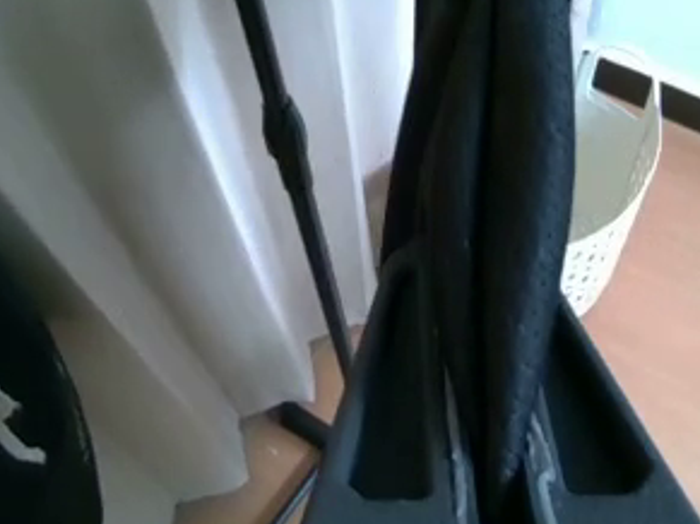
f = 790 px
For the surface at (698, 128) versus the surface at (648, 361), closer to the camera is the surface at (648, 361).
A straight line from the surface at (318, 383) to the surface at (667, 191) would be 0.8 m long.
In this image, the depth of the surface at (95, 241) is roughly 0.8 m.
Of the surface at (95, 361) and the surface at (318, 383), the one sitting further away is the surface at (318, 383).
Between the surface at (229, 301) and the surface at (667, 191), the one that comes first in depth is the surface at (229, 301).
